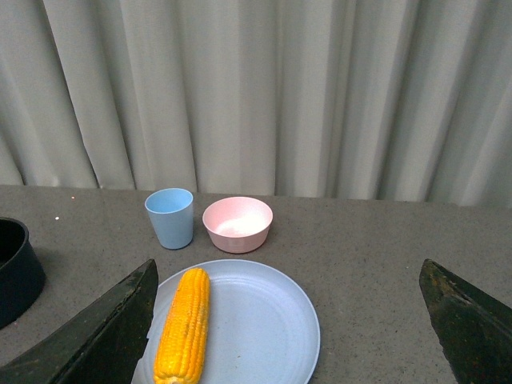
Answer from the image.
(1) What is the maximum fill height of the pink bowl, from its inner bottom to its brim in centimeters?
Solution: 4 centimeters.
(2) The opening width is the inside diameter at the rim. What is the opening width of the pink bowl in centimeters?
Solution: 11 centimeters.
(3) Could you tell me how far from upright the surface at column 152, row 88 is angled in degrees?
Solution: 3°.
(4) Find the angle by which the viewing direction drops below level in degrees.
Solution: 30°.
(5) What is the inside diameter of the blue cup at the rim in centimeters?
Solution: 7 centimeters.
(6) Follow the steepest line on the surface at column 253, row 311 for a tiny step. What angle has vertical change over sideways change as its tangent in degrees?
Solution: 1°.
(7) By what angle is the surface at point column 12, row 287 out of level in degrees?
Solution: 84°.
